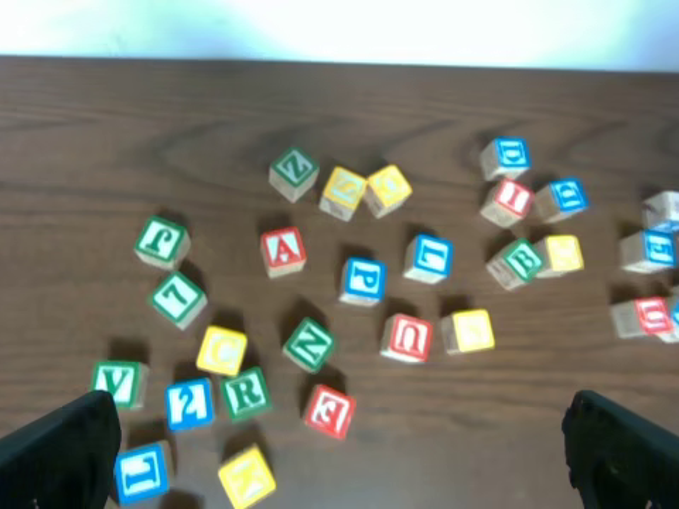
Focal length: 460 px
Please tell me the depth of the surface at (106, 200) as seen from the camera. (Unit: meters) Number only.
0.376
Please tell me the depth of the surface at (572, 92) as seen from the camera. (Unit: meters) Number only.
0.498
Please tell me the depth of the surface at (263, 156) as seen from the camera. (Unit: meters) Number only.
0.413
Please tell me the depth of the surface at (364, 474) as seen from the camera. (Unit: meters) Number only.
0.351
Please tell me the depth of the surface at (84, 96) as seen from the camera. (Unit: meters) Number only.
0.399
